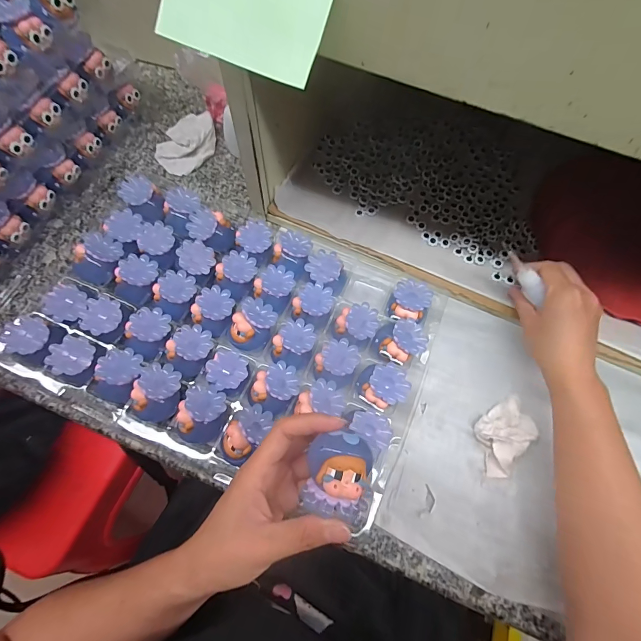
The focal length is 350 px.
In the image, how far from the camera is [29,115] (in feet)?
1.270

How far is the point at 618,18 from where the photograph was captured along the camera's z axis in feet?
0.528

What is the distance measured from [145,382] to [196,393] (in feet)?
0.146

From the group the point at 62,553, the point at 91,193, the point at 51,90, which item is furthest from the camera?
the point at 62,553

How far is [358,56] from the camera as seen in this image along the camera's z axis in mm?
223

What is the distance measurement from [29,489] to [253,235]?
0.554 m

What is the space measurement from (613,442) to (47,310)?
517 millimetres

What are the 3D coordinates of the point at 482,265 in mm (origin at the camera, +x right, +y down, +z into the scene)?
(190, -64, 408)

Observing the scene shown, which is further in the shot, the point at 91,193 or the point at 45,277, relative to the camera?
the point at 91,193

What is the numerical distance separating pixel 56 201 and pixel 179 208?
7.10 inches

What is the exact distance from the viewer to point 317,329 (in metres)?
0.360

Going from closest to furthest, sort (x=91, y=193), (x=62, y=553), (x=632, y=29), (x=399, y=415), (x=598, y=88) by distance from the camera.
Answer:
(x=632, y=29), (x=598, y=88), (x=399, y=415), (x=91, y=193), (x=62, y=553)

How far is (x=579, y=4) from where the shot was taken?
162mm

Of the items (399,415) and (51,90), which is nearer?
(399,415)

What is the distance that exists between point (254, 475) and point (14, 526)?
0.595 metres

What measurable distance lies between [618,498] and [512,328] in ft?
0.581

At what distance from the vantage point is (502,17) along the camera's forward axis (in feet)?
0.583

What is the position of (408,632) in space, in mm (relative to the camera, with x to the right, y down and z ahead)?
(94, 332, 372)

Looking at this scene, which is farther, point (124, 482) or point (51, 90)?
point (124, 482)

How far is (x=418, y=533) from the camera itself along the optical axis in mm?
313

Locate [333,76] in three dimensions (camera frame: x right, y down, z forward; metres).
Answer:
(0.018, -0.332, 0.477)

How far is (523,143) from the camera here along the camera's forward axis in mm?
475

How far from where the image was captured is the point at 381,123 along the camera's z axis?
0.492 metres
